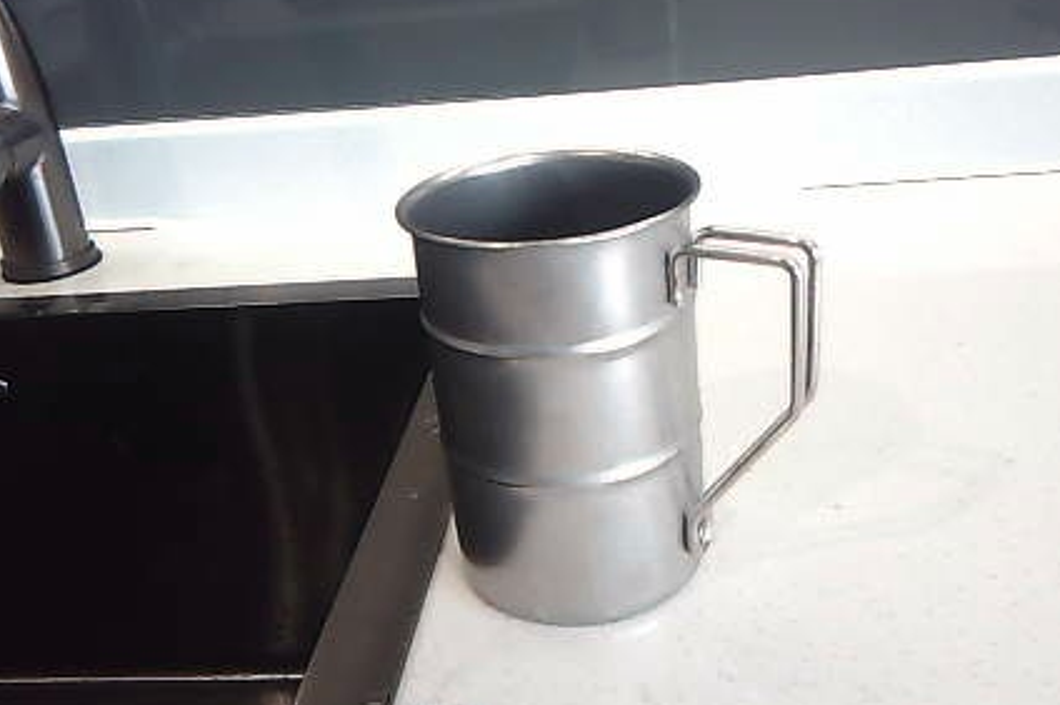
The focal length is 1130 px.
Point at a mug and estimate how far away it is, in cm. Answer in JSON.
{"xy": [568, 388], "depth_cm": 26.2}
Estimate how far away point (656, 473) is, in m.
0.280
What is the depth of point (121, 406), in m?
0.529
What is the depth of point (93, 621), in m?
0.578
